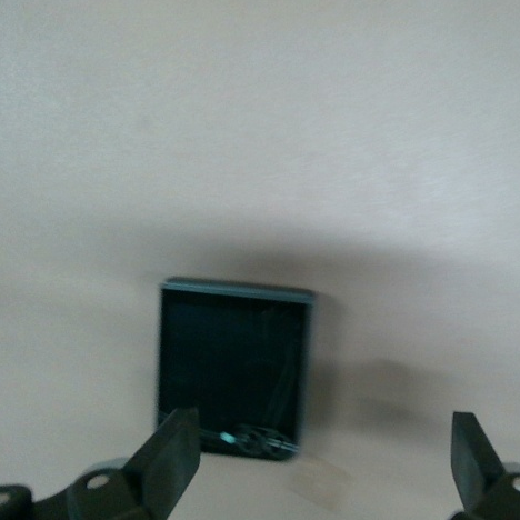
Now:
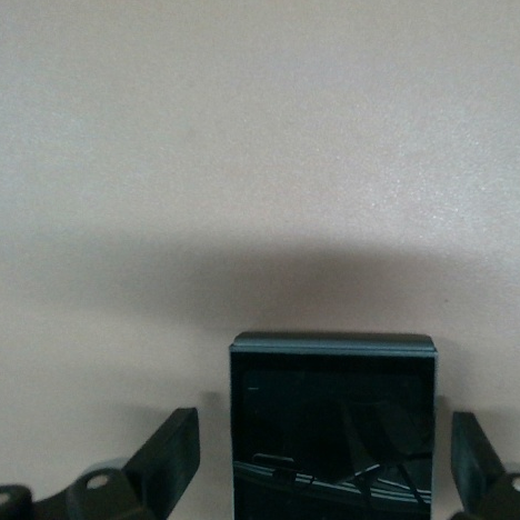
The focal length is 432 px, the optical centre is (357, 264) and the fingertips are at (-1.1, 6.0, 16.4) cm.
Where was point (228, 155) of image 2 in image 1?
[173, 141]
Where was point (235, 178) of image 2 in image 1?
[177, 159]
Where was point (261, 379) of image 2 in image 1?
[183, 312]
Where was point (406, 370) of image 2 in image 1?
[284, 309]
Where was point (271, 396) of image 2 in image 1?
[190, 325]
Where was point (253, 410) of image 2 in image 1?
[175, 333]
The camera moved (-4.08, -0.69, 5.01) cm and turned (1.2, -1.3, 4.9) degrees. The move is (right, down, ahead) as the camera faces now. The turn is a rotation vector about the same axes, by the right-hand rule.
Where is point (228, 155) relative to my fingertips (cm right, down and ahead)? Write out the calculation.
In image 1: (173, 141)
Lens distortion: small
With the camera's turn undone = (173, 141) rotated by (-1.2, 1.3, -4.9) degrees = (176, 167)
Disparity in x = 176 - 228 = -52 px
Pixels from centre = 176 - 357 = -181 px
Depth = (focal length × move right - pixels from centre × move ahead) / disparity = (432 × (-4.08) - (-181) × 5.01) / (-52) = (-1762.56 - (-906.81)) / (-52) = -855.75 / (-52) = 16.5 cm
Right of the camera = (x - centre x) × depth / focal length = (228 - 357) × 16.5 / 432 = -4.9 cm
Down from the camera = (y - centre y) × depth / focal length = (155 - 264) × 16.5 / 432 = -4.2 cm
Offset = (right, down, depth) - fingertips = (-4.9, -4.2, 16.5) - (-1.1, 6.0, 16.4) = (-3.8, -10.2, 0.1) cm
Would the fingertips close on that exact spot? no
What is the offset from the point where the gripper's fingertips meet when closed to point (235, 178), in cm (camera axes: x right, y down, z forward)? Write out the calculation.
In image 1: (177, 159)
Lens distortion: small
With the camera's turn undone = (177, 159) rotated by (-1.2, 1.3, -4.9) degrees = (181, 185)
Disparity in x = 181 - 235 = -54 px
Pixels from centre = 181 - 357 = -176 px
Depth = (focal length × move right - pixels from centre × move ahead) / disparity = (432 × (-4.08) - (-176) × 5.01) / (-54) = (-1762.56 - (-881.76)) / (-54) = -880.8 / (-54) = 16.3 cm
Right of the camera = (x - centre x) × depth / focal length = (235 - 357) × 16.3 / 432 = -4.6 cm
Down from the camera = (y - centre y) × depth / focal length = (178 - 264) × 16.3 / 432 = -3.2 cm
Offset = (right, down, depth) - fingertips = (-4.6, -3.2, 16.3) - (-1.1, 6.0, 16.4) = (-3.5, -9.2, -0.1) cm
Would the fingertips close on that exact spot? no
